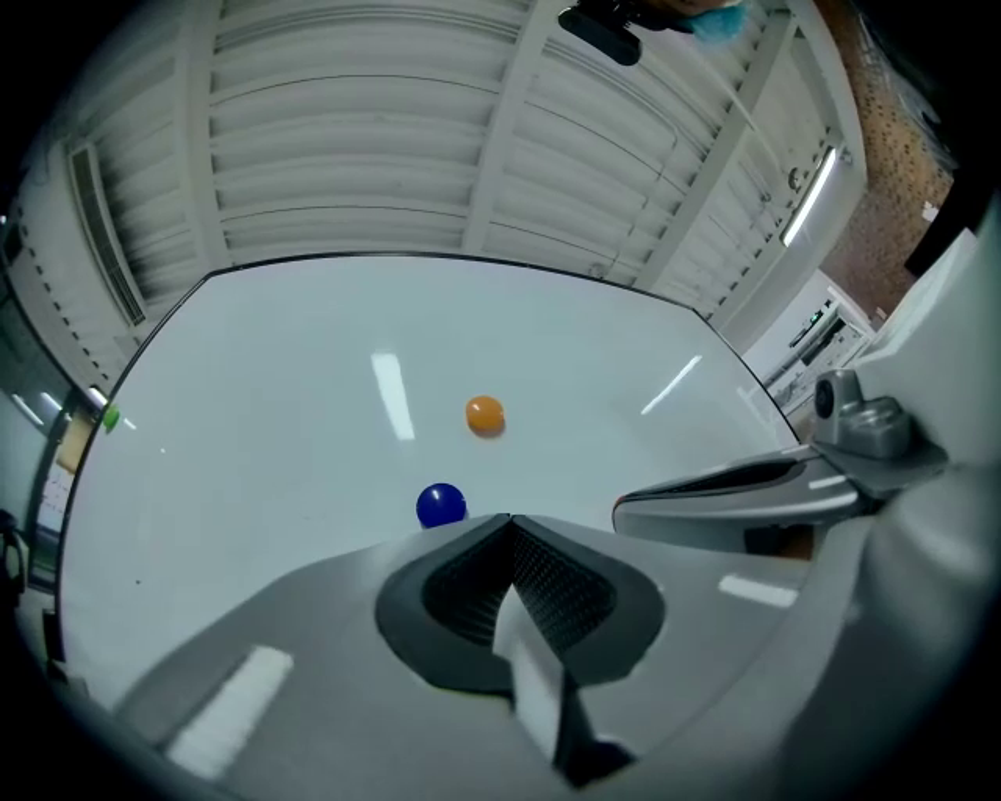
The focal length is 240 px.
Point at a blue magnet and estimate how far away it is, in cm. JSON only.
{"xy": [441, 504], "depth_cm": 12.4}
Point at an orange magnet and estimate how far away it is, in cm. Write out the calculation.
Position in the image: (485, 415)
Edge pixels: (484, 396), (484, 437)
Size in the image = 437 − 396 = 41 px
Actual size ≈ 3.0 cm
Distance from the camera = focal length × actual size / size in the image = 240 × 3.0 / 41 = 17.6 cm
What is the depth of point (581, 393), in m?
0.223
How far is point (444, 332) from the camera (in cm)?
23.3
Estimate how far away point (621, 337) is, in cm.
31.8
